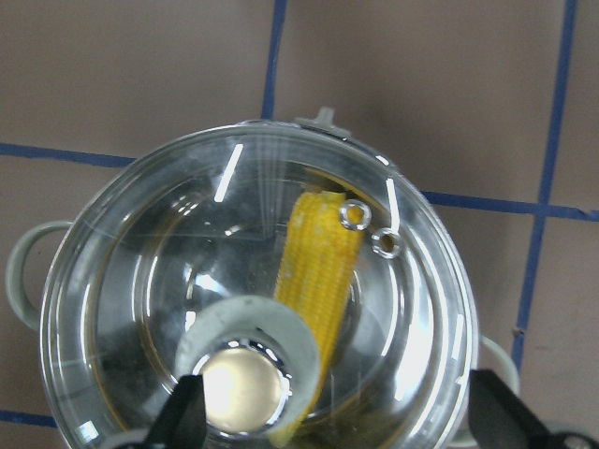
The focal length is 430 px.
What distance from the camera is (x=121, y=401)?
0.272 m

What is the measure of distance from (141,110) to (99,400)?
0.224 meters

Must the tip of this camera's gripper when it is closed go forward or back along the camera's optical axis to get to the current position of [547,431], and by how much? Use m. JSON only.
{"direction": "back", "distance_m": 0.049}

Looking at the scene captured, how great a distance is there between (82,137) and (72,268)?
156 mm

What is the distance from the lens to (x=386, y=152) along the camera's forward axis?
1.178 ft

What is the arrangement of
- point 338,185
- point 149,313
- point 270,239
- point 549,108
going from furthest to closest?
1. point 549,108
2. point 270,239
3. point 149,313
4. point 338,185

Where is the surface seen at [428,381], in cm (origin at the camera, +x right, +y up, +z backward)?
(7.7, -9.3, -26.1)

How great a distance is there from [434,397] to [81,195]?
12.30 inches

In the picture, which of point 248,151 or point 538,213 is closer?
point 248,151

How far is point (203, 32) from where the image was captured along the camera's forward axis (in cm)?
35.4

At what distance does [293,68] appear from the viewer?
35.5 cm

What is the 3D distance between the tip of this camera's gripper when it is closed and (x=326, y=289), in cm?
12.1

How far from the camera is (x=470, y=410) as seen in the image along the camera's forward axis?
0.145 m

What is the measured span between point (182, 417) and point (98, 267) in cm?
17.2

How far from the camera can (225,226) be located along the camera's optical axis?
32.5 cm

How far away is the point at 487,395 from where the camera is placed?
130 mm

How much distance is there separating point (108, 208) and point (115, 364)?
10.3 cm

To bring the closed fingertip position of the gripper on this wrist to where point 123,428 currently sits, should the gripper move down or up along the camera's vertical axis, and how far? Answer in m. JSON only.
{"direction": "down", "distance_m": 0.065}

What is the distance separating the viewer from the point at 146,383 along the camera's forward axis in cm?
29.3

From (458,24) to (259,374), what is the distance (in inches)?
12.43

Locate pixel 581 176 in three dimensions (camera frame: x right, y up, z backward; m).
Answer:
(0.232, 0.041, -0.357)

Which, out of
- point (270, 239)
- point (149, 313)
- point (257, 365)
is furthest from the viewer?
point (270, 239)

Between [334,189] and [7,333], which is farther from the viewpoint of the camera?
[7,333]

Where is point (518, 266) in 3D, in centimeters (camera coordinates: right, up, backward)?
(18.2, -3.4, -36.3)

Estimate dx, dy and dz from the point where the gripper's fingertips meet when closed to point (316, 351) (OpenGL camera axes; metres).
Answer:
(-0.004, -0.005, -0.057)

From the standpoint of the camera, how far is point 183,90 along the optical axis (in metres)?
0.358

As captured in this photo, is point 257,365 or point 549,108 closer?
point 257,365
